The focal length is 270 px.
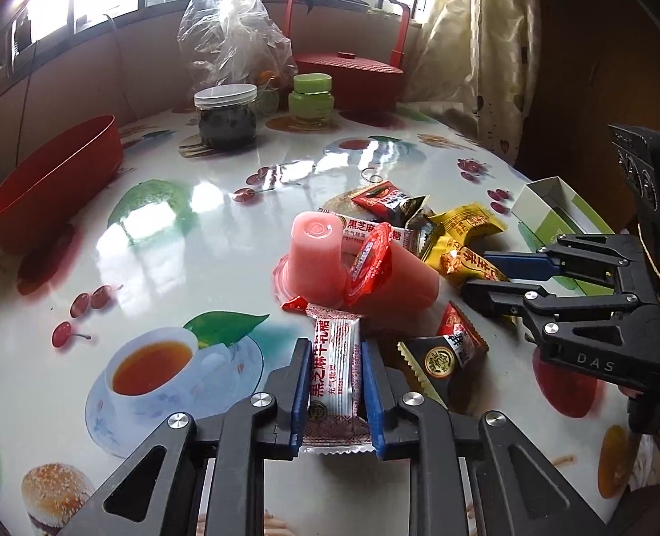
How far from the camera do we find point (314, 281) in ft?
0.448

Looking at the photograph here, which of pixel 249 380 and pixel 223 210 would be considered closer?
pixel 249 380

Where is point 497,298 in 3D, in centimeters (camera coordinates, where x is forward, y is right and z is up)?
(13.4, 9.5, -1.7)

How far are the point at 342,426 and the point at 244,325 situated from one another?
0.072 m

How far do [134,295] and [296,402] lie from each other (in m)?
0.127

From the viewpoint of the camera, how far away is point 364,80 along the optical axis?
1.137ft

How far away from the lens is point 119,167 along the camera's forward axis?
0.759 feet

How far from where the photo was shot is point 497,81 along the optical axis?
499mm

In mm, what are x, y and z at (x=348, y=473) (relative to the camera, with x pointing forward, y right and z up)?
(94, 8, -89)

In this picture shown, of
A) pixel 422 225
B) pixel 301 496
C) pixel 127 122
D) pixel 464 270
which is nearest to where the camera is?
pixel 301 496

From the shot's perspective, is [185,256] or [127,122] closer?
[185,256]

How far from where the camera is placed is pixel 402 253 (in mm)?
130

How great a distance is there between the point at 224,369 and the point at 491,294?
0.151 meters

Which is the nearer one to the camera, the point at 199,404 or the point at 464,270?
the point at 199,404

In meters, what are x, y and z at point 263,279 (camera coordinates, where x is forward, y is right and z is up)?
(0.156, -0.038, -0.006)

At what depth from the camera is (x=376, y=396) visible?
79mm

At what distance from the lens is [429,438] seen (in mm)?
58

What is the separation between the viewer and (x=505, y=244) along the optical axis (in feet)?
0.676

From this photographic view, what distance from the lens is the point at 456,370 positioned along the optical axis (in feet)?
0.356

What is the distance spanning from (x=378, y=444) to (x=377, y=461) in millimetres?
50

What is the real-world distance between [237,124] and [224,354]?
240mm

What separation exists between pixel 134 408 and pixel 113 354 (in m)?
0.035

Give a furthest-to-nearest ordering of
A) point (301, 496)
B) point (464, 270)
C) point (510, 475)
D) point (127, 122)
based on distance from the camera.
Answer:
point (127, 122), point (464, 270), point (301, 496), point (510, 475)
